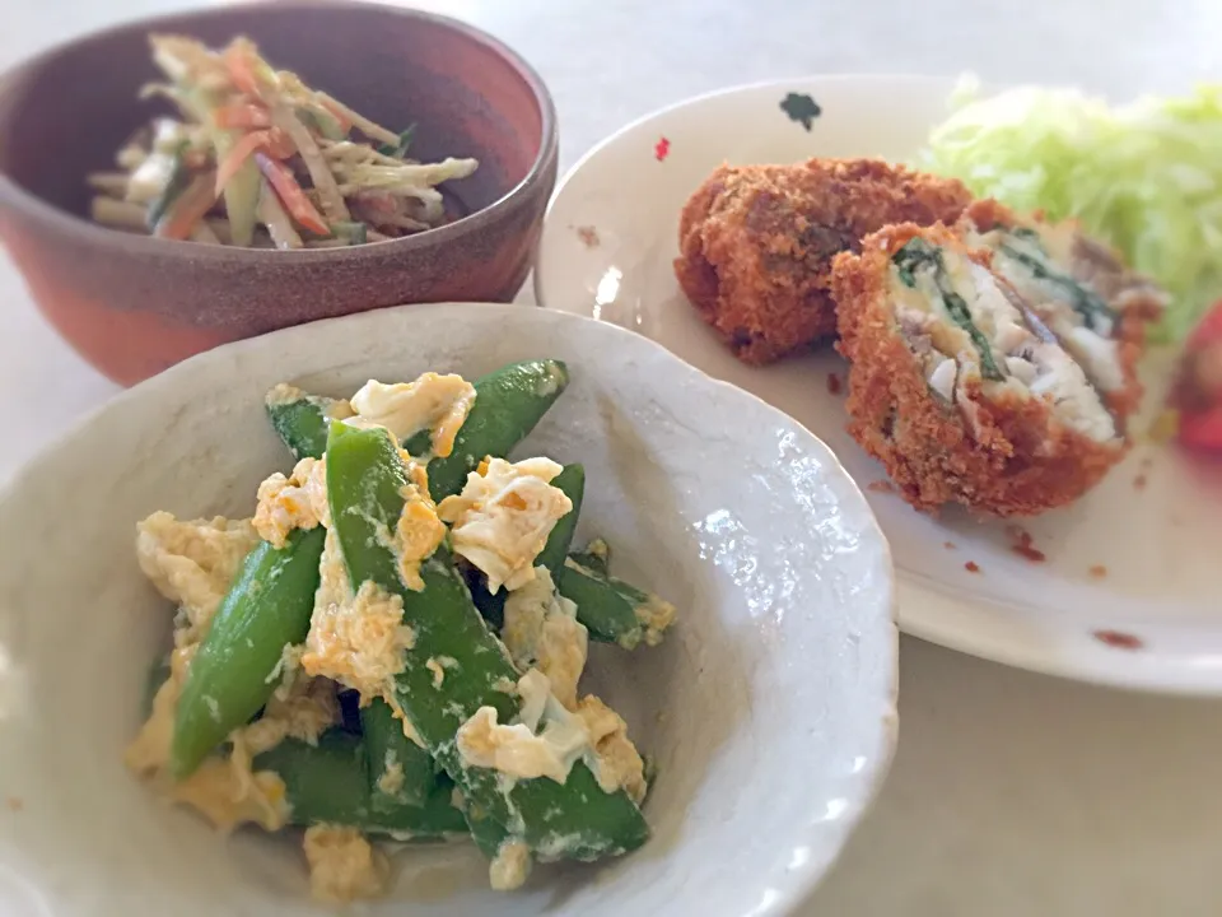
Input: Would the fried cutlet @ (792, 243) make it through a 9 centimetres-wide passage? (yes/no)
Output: yes
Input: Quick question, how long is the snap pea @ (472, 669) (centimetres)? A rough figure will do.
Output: 7 centimetres
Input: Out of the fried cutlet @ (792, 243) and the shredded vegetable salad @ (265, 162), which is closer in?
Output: the shredded vegetable salad
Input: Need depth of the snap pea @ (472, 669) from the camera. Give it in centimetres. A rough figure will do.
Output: 22 centimetres
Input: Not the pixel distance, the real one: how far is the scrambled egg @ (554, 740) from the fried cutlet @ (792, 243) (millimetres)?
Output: 147 millimetres
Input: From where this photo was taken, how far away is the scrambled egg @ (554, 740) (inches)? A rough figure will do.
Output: 9 inches
